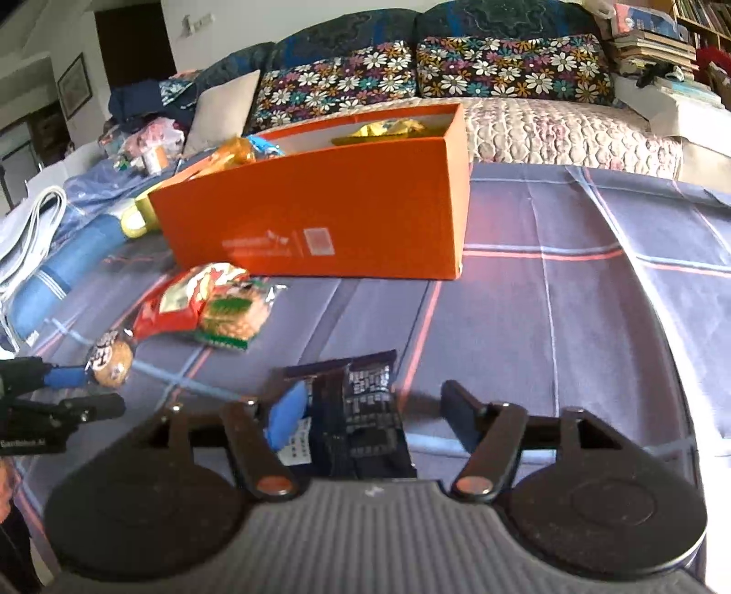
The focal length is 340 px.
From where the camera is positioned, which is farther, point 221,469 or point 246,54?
point 246,54

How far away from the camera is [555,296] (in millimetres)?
202

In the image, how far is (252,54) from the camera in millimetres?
1336

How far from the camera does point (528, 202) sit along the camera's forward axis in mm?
310

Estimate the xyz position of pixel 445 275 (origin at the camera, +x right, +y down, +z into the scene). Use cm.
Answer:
(4.7, -1.9, 23.2)

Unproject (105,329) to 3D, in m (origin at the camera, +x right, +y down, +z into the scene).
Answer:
(-0.292, 0.028, 0.279)

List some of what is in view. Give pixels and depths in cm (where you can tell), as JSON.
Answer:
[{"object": "blue roll", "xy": [69, 270]}, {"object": "dark packet", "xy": [361, 411], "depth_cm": 12.1}]

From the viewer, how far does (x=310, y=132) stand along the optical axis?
0.348 meters

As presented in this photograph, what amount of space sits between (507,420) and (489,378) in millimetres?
88

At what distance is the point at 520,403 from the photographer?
15.1 cm

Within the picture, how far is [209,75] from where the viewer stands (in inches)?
55.15

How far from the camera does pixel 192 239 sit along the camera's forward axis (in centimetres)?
27.8

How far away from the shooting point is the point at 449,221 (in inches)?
8.07

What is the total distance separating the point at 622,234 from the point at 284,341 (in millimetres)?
289

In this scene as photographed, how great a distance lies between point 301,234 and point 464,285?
121 millimetres

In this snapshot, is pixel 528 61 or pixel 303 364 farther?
pixel 528 61

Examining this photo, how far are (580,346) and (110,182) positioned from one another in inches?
60.33

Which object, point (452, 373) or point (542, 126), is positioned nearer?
point (452, 373)
